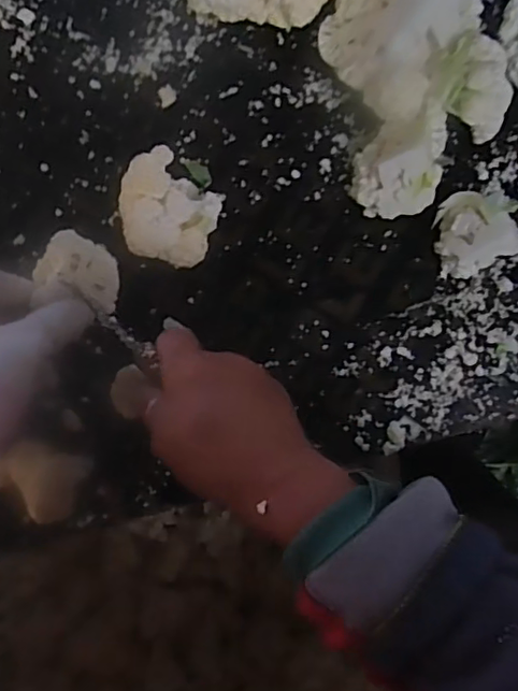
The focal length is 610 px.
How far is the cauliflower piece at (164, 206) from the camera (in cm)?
38.7
